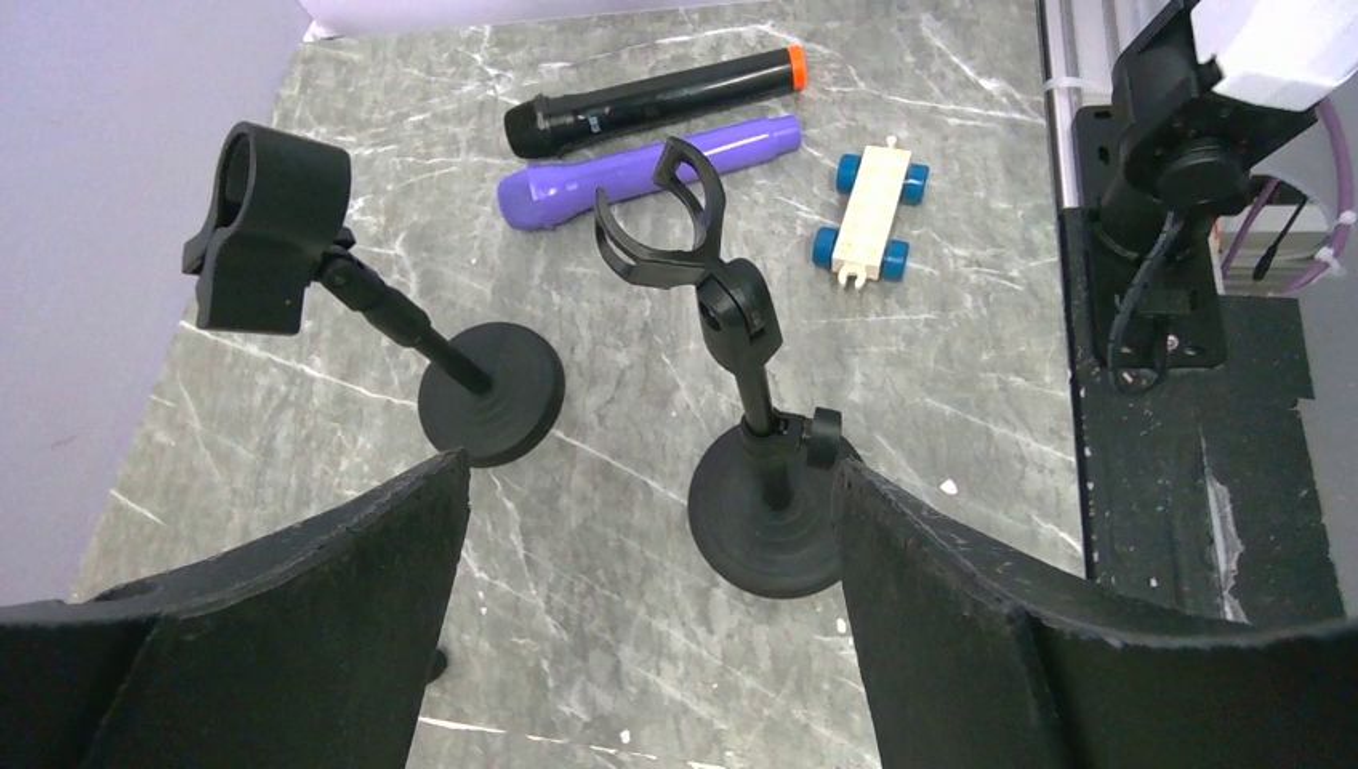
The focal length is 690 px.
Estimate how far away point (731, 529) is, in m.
0.422
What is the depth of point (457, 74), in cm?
64.9
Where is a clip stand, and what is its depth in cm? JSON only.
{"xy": [780, 567], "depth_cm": 41.1}
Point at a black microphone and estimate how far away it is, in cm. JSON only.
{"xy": [553, 124], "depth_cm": 54.7}
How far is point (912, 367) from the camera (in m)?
0.454
